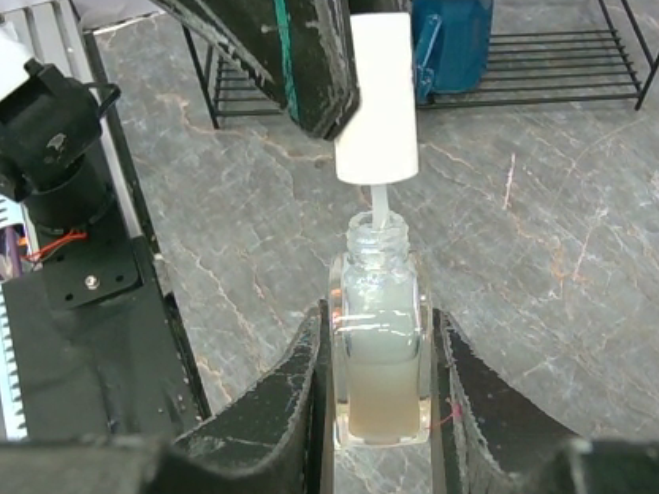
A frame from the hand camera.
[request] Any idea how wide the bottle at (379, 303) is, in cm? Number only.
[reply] 1.9
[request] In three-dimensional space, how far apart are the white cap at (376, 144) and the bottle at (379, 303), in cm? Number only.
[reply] 3.1
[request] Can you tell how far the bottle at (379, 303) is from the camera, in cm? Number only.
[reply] 12.1
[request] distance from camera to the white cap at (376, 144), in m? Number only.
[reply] 0.115
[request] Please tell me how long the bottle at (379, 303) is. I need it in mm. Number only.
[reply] 47
